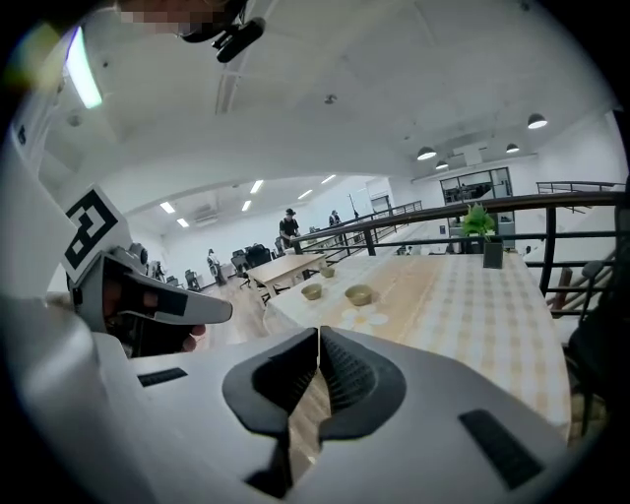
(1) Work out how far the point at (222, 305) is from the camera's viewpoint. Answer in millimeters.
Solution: 134 mm
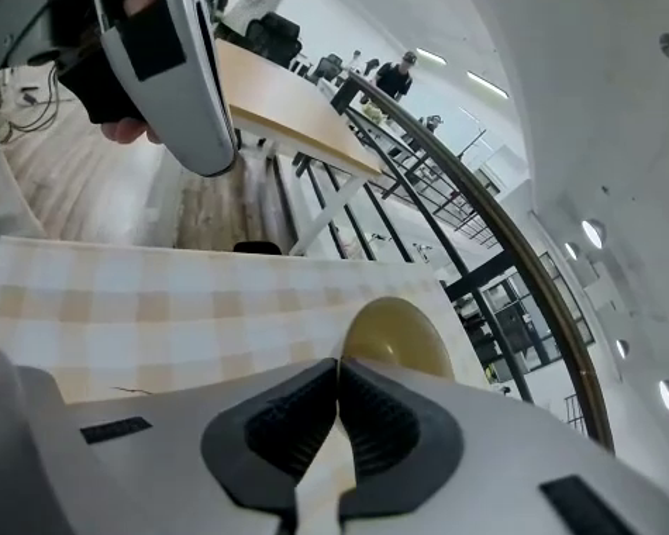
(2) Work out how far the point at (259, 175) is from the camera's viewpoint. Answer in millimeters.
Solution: 1640 mm
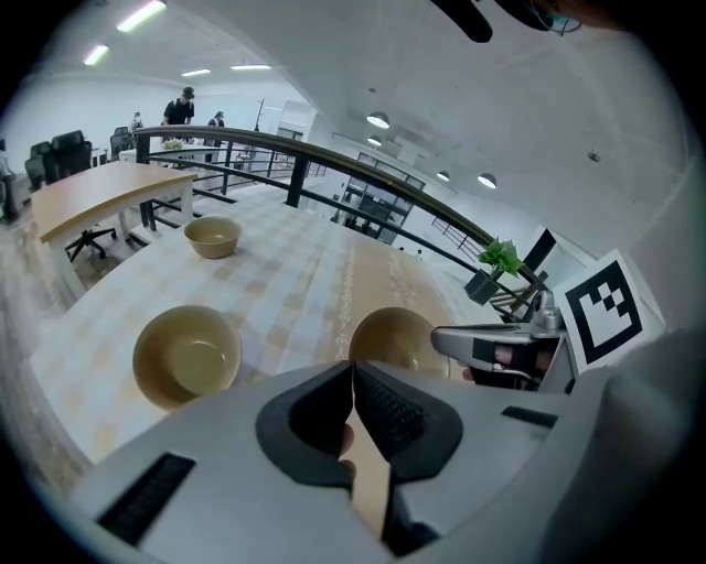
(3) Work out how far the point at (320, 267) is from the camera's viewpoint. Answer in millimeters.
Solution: 394 mm
